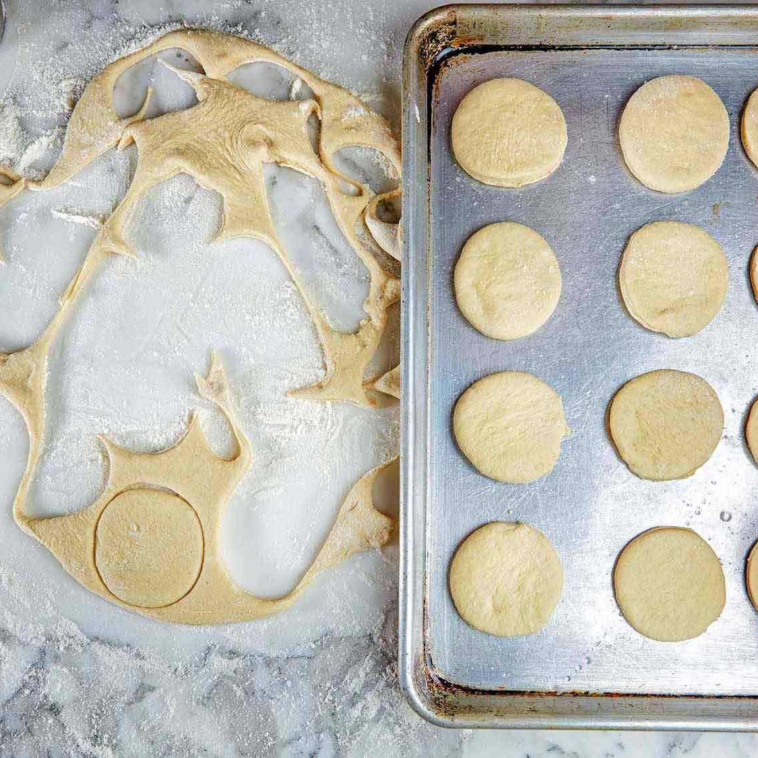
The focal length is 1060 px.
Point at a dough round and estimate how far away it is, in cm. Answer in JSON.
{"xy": [507, 281], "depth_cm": 67.0}
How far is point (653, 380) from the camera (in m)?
0.673
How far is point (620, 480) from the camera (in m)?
0.679
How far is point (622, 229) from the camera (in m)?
0.686
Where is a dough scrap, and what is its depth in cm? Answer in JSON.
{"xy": [238, 179], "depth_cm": 70.7}
